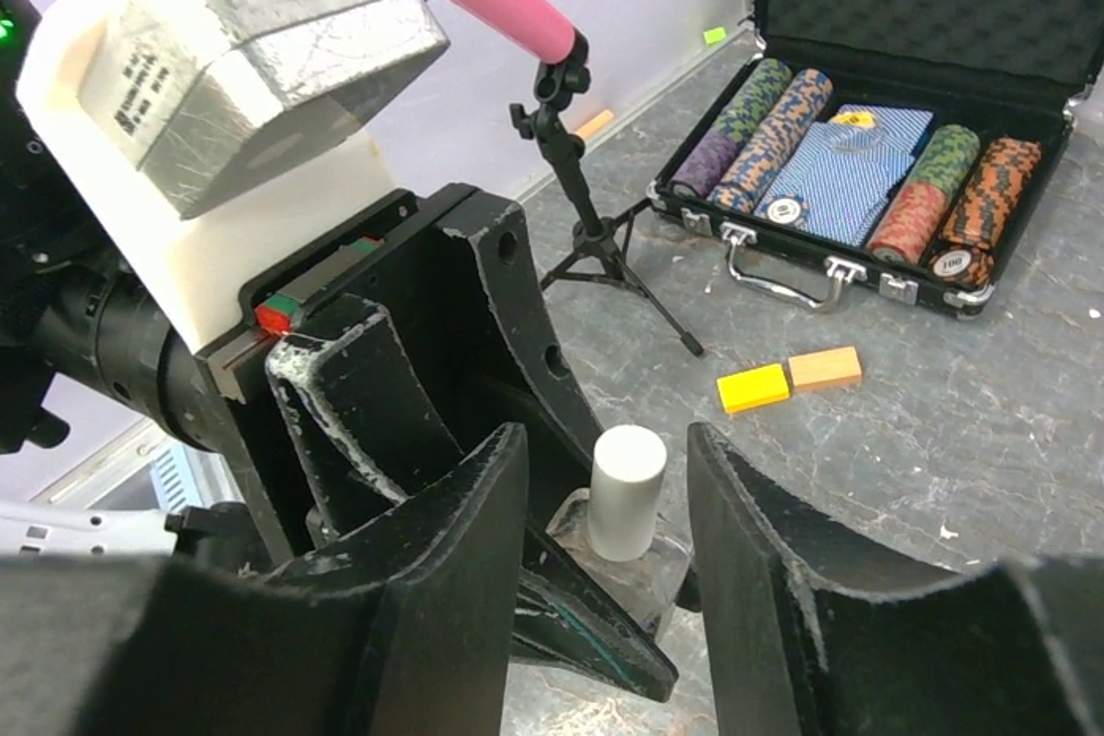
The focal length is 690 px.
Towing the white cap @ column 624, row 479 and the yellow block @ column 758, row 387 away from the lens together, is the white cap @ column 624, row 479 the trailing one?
yes

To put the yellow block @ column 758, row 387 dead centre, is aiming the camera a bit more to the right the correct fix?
yes

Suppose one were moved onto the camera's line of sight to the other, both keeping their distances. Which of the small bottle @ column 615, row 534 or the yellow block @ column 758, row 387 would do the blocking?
the small bottle

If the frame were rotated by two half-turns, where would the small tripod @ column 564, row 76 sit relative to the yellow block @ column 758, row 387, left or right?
left

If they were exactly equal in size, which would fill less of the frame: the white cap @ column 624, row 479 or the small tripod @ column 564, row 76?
the small tripod

